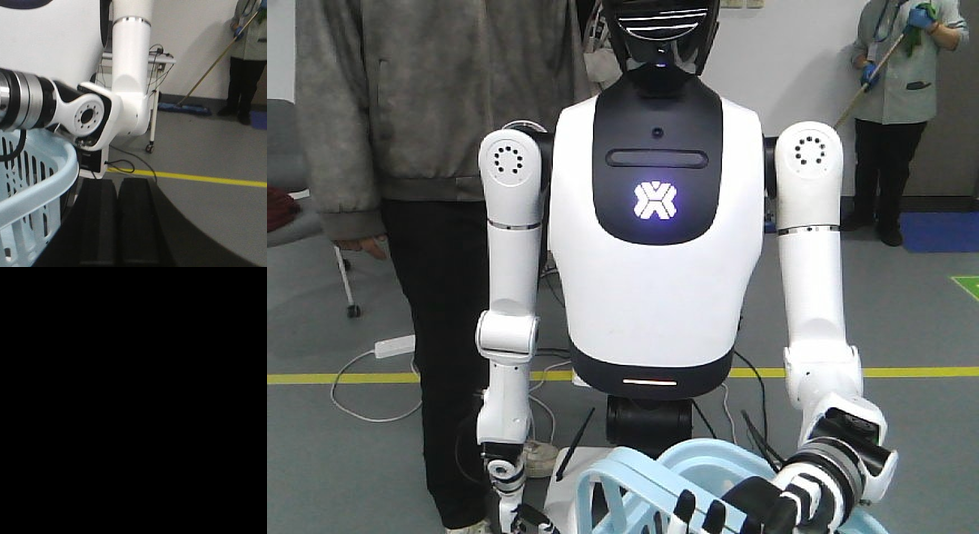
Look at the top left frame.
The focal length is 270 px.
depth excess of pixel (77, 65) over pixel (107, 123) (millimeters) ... 243
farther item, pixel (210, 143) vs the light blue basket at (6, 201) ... pixel (210, 143)
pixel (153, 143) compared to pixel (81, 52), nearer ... pixel (81, 52)
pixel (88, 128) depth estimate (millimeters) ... 301
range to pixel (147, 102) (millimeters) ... 545
